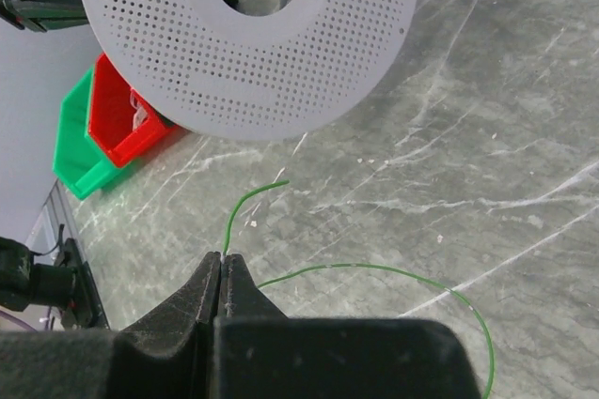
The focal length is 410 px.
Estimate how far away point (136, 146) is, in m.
0.556
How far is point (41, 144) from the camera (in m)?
0.795
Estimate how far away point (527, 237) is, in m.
0.238
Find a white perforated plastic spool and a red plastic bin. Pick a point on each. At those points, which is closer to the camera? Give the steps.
White perforated plastic spool: at (252, 77), depth ≈ 23.9 cm
Red plastic bin: at (124, 143), depth ≈ 56.2 cm
Depths: 23.9 < 56.2
Answer: white perforated plastic spool
